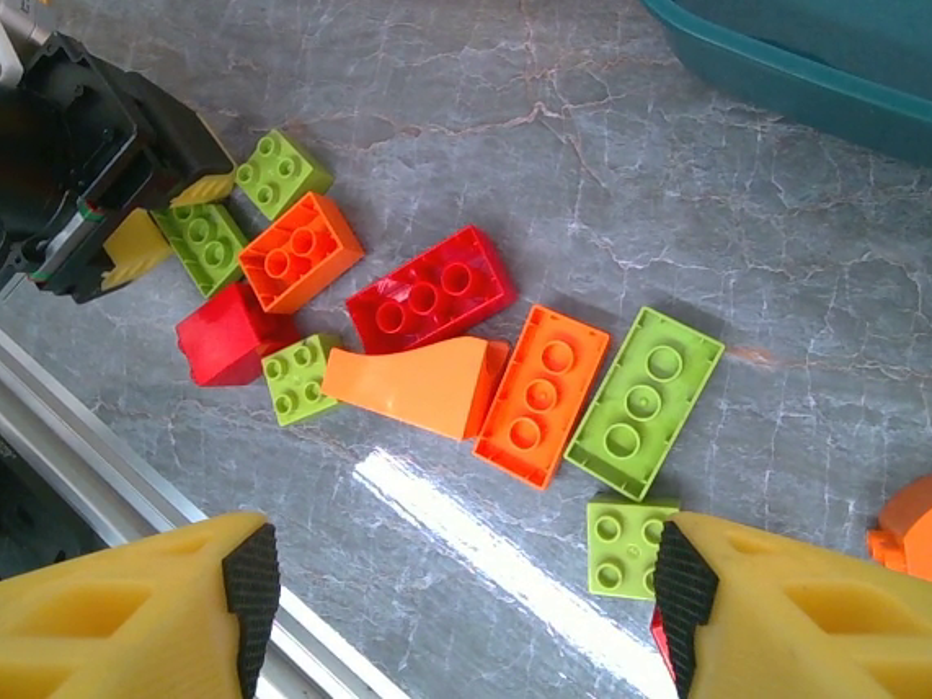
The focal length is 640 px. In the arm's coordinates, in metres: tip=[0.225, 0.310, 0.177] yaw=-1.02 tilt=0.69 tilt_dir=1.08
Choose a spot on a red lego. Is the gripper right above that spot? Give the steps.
Red lego: at (454, 283)
Where the gripper would land: (624, 449)
Offset right in the image ≈ -0.063 m
Offset up in the image ≈ 0.063 m
Image right, in the arm's axes = (cos(yaw), sin(yaw)) = (cos(-1.02), sin(-1.02)) = (0.523, -0.852)
Image up, in the arm's axes = (-sin(yaw), cos(yaw)) = (0.852, 0.523)
Move = offset right * image right + offset up * image up = -0.063 * (0.523, -0.852) + 0.063 * (0.852, 0.523) = (0.021, 0.087) m
New position = tip + move = (0.225, 0.310) + (0.021, 0.087) = (0.246, 0.397) m
Distance to move = sqrt(0.021^2 + 0.087^2) = 0.089 m
Lined up (within 0.02 m)? 0.089 >= 0.02, so no
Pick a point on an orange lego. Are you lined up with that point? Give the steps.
Orange lego: at (560, 351)
Where the gripper would land: (624, 449)
Offset right in the image ≈ -0.024 m
Offset up in the image ≈ 0.036 m
Image right, in the arm's axes = (cos(yaw), sin(yaw)) = (cos(-1.02), sin(-1.02)) = (0.523, -0.852)
Image up, in the arm's axes = (-sin(yaw), cos(yaw)) = (0.852, 0.523)
Move = offset right * image right + offset up * image up = -0.024 * (0.523, -0.852) + 0.036 * (0.852, 0.523) = (0.018, 0.039) m
New position = tip + move = (0.225, 0.310) + (0.018, 0.039) = (0.243, 0.349) m
Distance to move = sqrt(0.018^2 + 0.039^2) = 0.043 m
Lined up (within 0.02 m)? 0.043 >= 0.02, so no
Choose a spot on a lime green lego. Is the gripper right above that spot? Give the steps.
Lime green lego: at (655, 381)
Where the gripper would land: (624, 449)
Offset right in the image ≈ 0.012 m
Offset up in the image ≈ 0.025 m
Image right, in the arm's axes = (cos(yaw), sin(yaw)) = (cos(-1.02), sin(-1.02)) = (0.523, -0.852)
Image up, in the arm's axes = (-sin(yaw), cos(yaw)) = (0.852, 0.523)
Move = offset right * image right + offset up * image up = 0.012 * (0.523, -0.852) + 0.025 * (0.852, 0.523) = (0.028, 0.003) m
New position = tip + move = (0.225, 0.310) + (0.028, 0.003) = (0.253, 0.313) m
Distance to move = sqrt(0.028^2 + 0.003^2) = 0.028 m
Lined up (within 0.02 m)? 0.028 >= 0.02, so no
